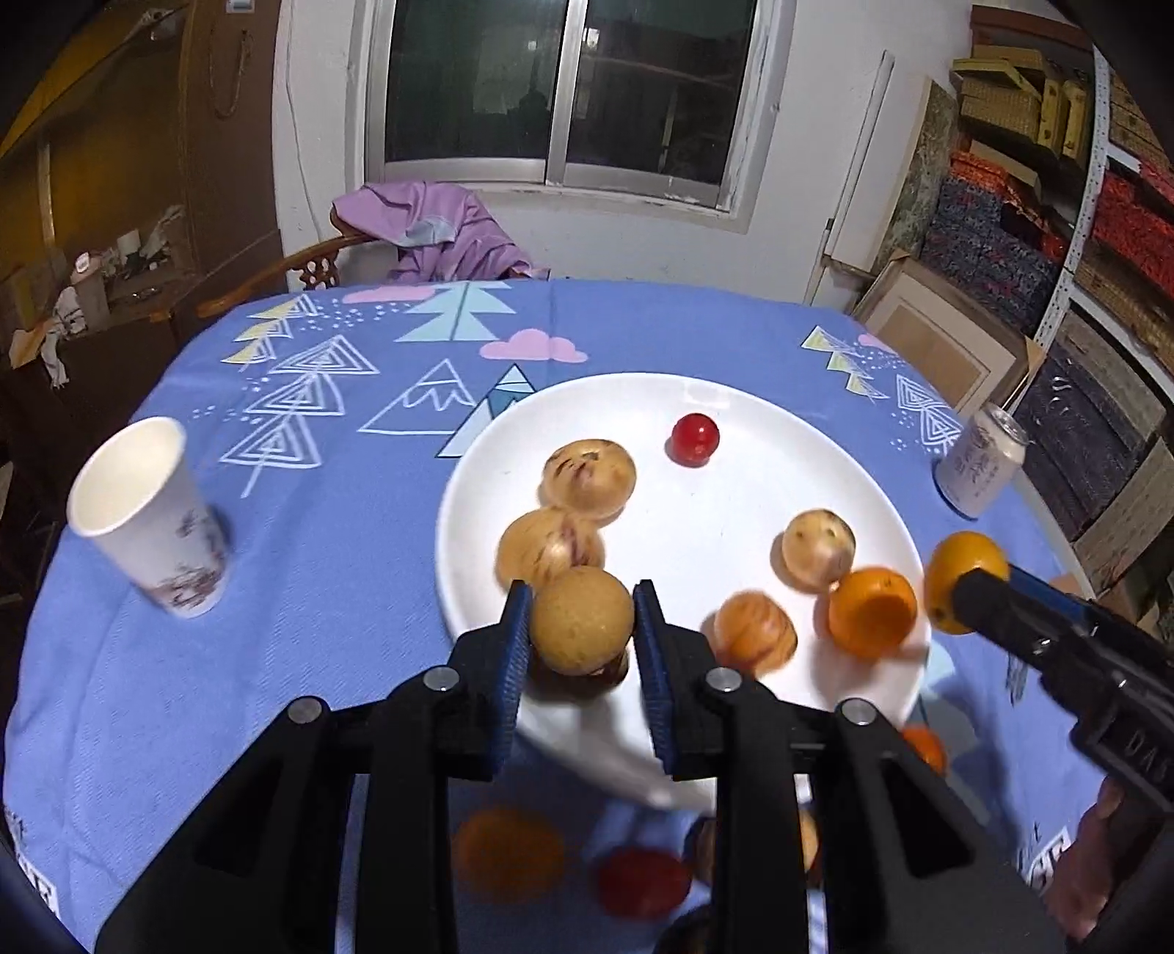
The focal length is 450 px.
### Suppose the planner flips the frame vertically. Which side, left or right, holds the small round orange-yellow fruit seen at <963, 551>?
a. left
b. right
b

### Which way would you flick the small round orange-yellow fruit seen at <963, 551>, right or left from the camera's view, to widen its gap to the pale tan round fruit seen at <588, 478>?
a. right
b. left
a

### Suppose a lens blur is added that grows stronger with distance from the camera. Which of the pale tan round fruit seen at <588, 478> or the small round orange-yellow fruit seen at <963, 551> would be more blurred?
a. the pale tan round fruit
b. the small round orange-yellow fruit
a

